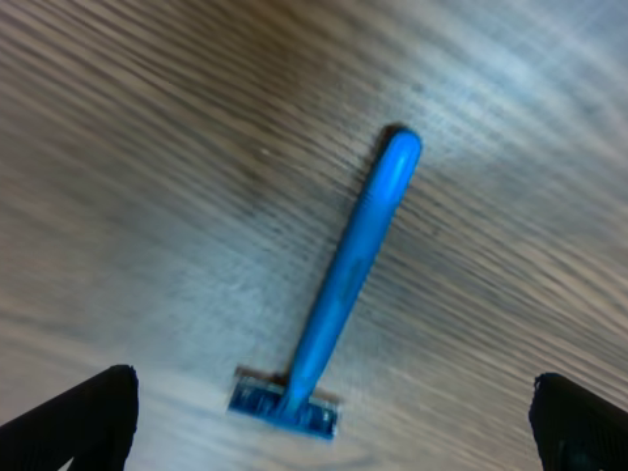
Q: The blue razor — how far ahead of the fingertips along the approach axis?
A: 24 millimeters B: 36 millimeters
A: B: 36 millimeters
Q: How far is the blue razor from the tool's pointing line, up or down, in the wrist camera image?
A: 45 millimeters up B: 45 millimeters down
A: B: 45 millimeters down
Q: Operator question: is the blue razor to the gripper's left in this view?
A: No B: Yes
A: B: Yes
